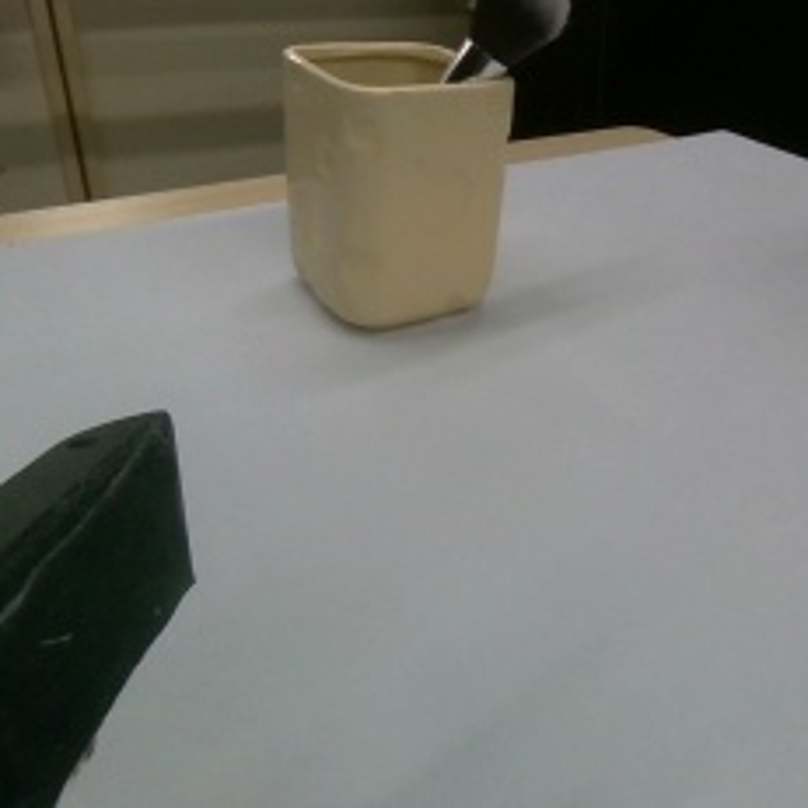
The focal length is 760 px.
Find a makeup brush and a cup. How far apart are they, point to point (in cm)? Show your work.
Makeup brush: pixel (522, 8), depth ≈ 29.7 cm
Cup: pixel (393, 134), depth ≈ 29.3 cm
Offset in the image plane ≈ 7.2 cm
Depth offset = 29.7 − 29.3 = 0.4 cm
Total distance = √(offset in the image plane² + depth offset²) = √(7.2² + 0.4²) = 7.2 cm
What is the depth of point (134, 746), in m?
0.18
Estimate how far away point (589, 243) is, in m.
0.46
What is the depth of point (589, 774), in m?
0.18
